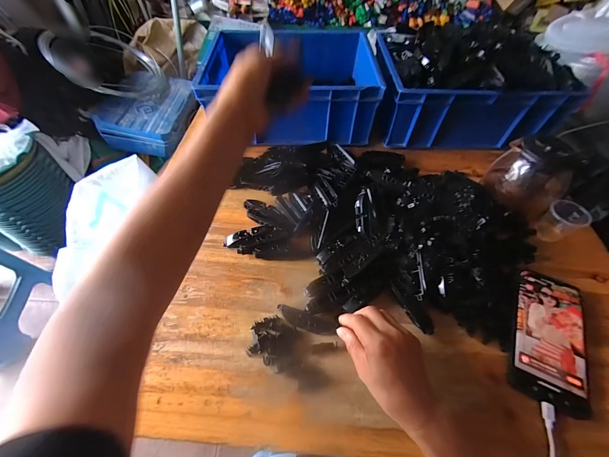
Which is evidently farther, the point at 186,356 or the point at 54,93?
the point at 54,93

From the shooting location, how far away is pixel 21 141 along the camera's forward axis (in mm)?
900

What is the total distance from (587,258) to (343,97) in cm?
46.0

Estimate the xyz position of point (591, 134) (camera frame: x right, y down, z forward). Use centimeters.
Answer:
(75.9, -24.9, 74.6)

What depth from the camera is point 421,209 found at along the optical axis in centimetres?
42.0

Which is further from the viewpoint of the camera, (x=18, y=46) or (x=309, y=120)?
(x=18, y=46)

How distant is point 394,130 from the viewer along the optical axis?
0.554 meters

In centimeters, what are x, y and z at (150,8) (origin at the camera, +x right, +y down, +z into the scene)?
(-90.1, -128.5, 159.7)

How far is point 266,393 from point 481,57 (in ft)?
2.040

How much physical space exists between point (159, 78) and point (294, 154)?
1186 mm

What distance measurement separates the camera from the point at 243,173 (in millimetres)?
507

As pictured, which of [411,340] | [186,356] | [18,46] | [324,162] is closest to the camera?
[411,340]

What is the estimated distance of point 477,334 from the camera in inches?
13.98

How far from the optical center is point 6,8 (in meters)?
1.400

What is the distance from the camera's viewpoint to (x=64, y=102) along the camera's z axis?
3.540 feet

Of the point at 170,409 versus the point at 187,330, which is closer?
the point at 170,409

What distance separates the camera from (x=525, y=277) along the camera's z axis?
1.275ft

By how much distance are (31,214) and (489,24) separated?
7.910 ft

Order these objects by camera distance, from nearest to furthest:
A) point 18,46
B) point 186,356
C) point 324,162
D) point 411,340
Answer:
1. point 411,340
2. point 186,356
3. point 324,162
4. point 18,46

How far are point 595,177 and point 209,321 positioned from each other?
1.040 metres

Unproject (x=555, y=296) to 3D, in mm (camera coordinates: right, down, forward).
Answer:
(329, 89, 373)

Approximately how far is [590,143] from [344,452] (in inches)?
38.33

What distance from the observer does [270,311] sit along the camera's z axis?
374 millimetres
